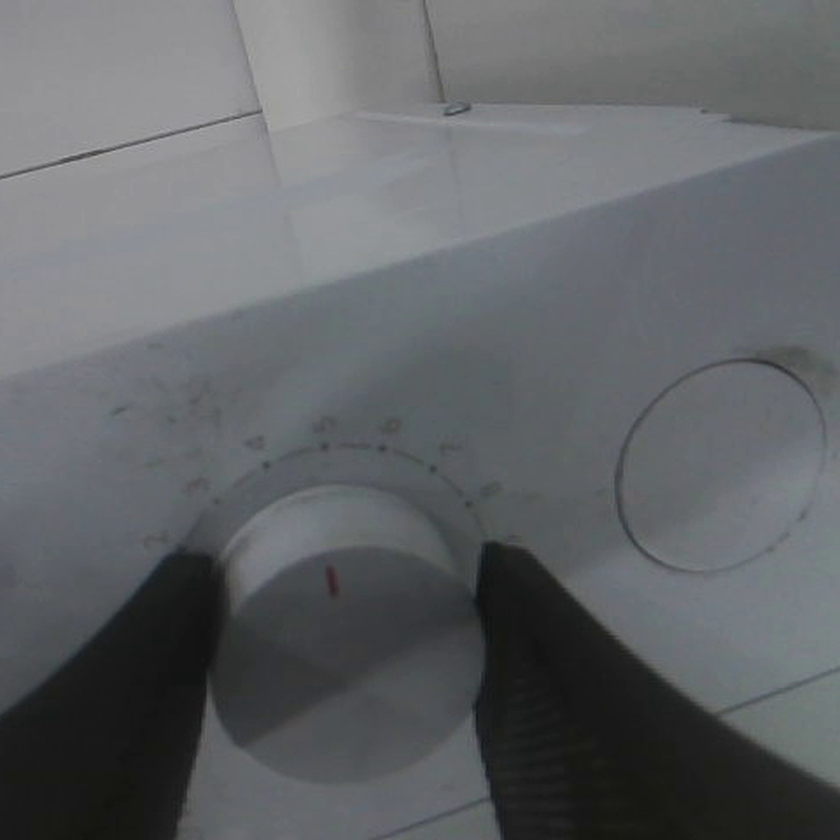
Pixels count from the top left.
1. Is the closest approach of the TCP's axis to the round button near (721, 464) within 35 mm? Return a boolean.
false
